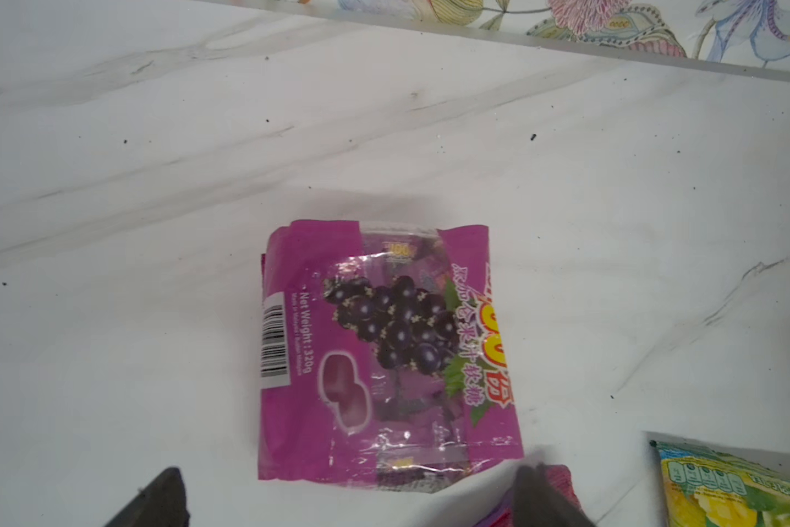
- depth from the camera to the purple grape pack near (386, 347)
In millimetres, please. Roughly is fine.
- about 198 mm
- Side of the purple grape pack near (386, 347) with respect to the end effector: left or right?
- right
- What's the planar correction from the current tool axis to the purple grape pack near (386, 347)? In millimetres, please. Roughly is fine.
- right by 19 mm, down by 31 mm
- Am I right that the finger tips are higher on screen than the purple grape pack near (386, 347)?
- no
